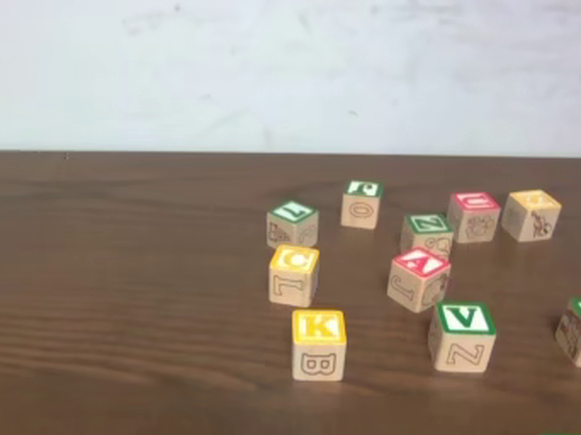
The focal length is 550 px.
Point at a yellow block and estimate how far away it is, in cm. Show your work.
Position in the image: (318, 328)
Edge pixels: (293, 327), (344, 327)
Span in pixels = 344 − 293 = 51 px
True span ≈ 2.9 cm
Depth = focal length × true span ÷ span in pixels = 550 × 2.9 ÷ 51 = 31.3 cm
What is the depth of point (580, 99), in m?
0.54
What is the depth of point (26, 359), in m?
0.35
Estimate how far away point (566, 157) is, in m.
0.57
